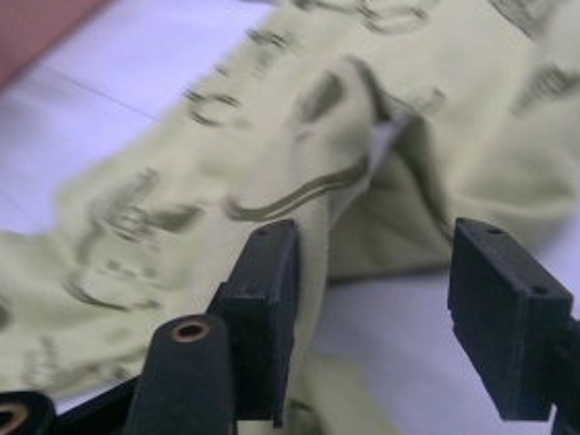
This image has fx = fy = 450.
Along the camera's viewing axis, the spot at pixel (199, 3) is 358 mm out.
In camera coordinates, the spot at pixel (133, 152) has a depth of 277 mm.
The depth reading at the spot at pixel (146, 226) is 232 mm.
